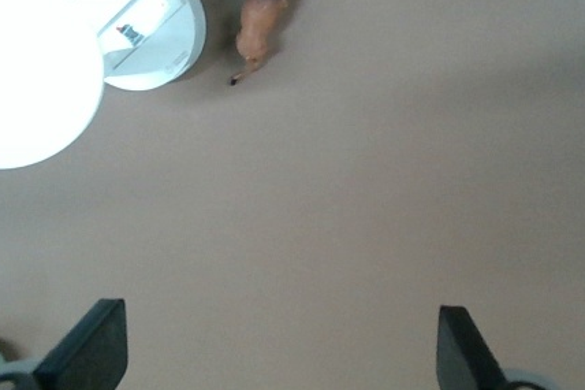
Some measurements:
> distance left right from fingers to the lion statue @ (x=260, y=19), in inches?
1.5 to the left
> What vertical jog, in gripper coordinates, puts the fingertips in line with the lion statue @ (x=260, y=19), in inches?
5.3 up
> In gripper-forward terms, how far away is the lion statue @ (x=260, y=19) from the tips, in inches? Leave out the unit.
11.7
